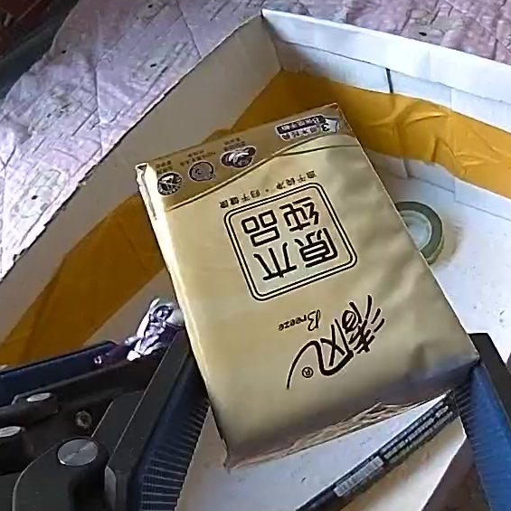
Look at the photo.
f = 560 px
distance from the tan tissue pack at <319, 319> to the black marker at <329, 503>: 19.7 centimetres.
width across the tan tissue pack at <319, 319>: 4.9 centimetres.
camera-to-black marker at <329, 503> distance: 25.3 centimetres.
